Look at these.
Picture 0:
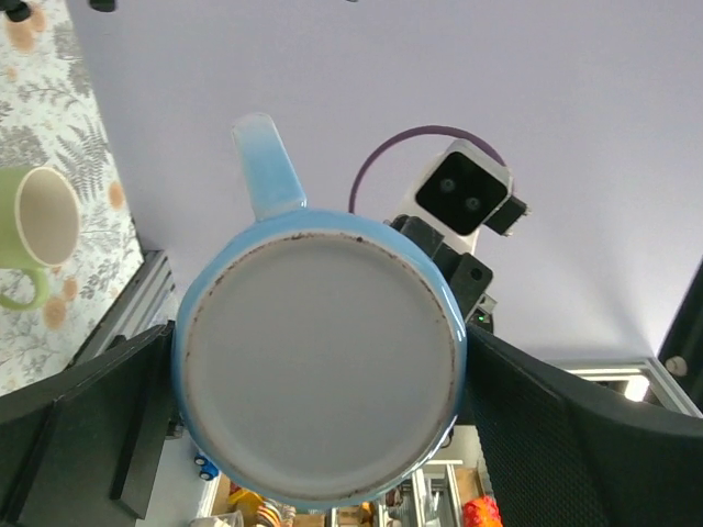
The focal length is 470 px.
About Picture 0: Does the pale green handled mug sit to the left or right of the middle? left
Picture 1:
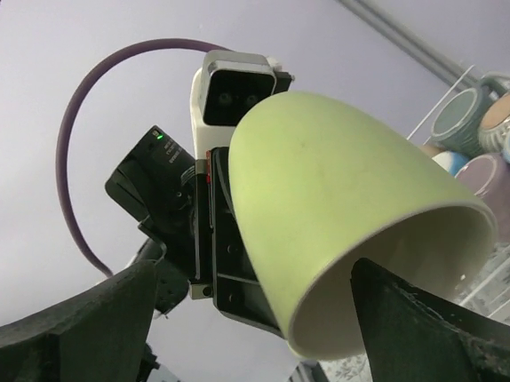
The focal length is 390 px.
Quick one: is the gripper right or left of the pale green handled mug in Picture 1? left
